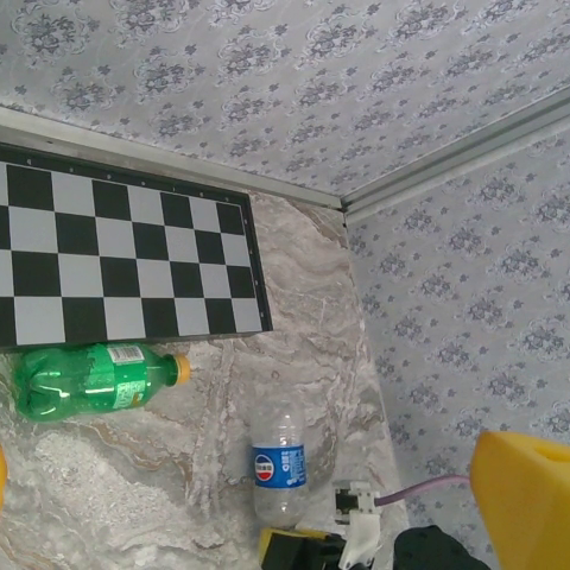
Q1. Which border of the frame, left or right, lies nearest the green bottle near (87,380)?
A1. Left

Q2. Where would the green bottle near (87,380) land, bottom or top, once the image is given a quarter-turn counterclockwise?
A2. Bottom

